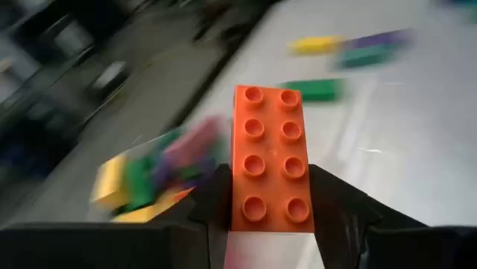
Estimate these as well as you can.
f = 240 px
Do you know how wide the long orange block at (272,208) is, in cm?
3.0cm
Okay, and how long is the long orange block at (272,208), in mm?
60mm
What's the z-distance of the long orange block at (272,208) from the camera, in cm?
8.8cm
